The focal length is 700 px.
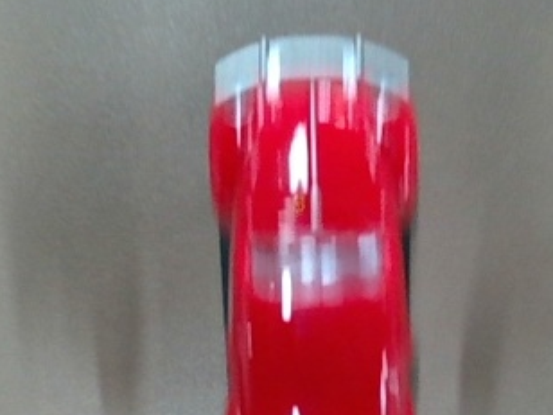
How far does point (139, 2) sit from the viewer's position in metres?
0.167

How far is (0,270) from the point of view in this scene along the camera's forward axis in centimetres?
17.3

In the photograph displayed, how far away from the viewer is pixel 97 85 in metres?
0.169

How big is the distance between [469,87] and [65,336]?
0.116 m

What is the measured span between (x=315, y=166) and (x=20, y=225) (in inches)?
3.37

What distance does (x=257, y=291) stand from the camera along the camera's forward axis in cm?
12.2

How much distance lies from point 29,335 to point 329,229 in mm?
94

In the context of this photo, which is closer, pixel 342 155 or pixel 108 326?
pixel 342 155

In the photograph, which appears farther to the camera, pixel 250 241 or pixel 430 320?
pixel 430 320

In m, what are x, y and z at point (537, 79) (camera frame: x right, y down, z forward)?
(0.061, -0.030, 0.166)

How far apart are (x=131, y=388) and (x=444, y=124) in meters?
0.101

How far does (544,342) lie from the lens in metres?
0.170

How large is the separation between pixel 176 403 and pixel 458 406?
0.072m

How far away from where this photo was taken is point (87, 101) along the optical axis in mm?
169

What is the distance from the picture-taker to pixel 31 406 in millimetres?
176

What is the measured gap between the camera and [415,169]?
142 millimetres

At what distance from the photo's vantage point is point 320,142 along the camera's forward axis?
0.124 m

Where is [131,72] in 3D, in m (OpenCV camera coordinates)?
(-0.033, -0.031, 0.168)

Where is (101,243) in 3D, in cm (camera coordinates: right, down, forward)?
(-4.3, 0.9, 17.2)
